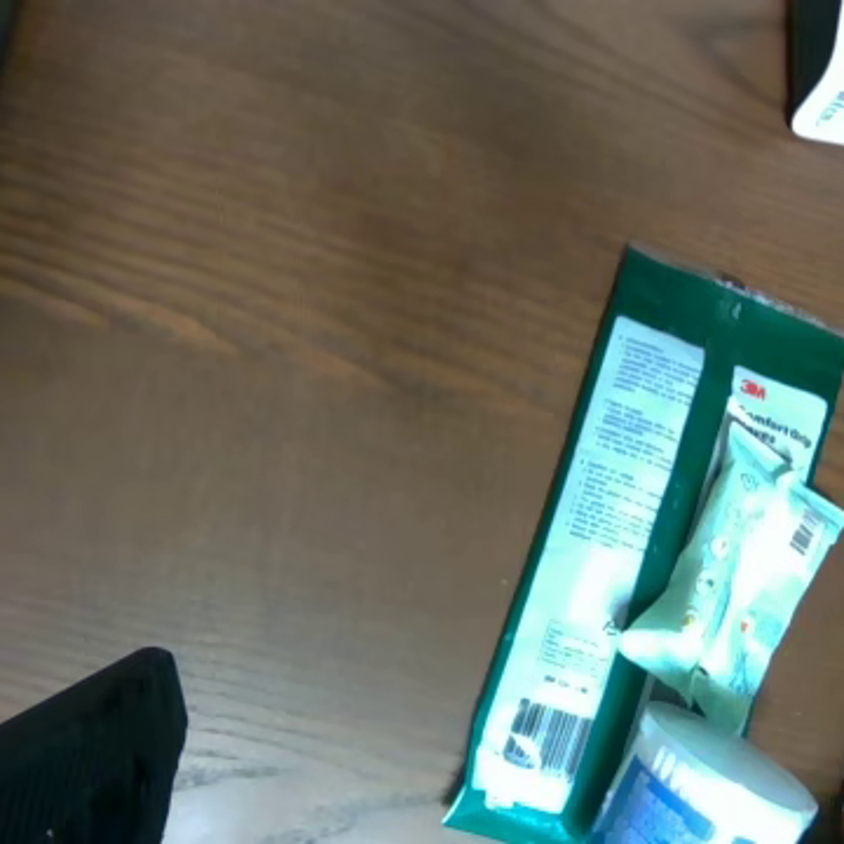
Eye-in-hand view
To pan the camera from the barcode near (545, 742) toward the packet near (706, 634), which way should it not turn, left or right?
left
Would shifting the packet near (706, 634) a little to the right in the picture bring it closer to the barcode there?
no
